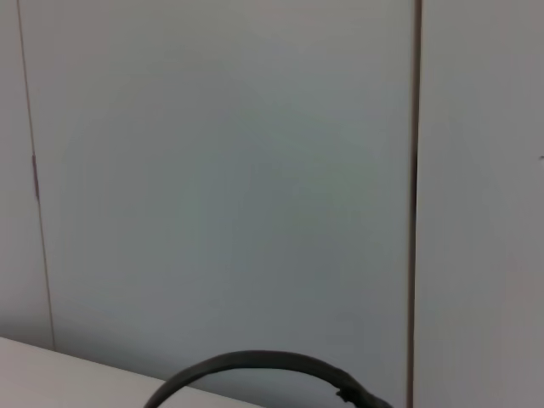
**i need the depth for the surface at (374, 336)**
Approx. 40.6 cm.

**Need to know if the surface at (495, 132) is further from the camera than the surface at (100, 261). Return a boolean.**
False

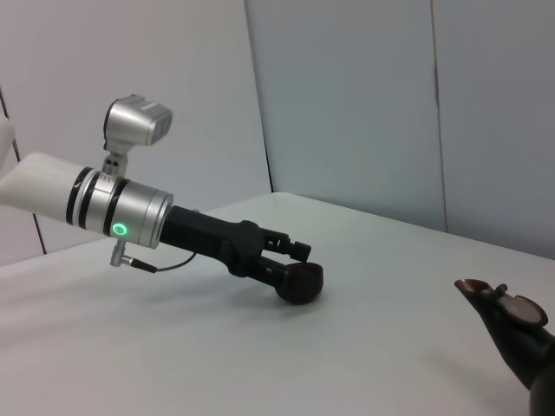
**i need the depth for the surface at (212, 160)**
Approx. 91.9 cm.

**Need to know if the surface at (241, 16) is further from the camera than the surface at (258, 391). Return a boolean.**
True

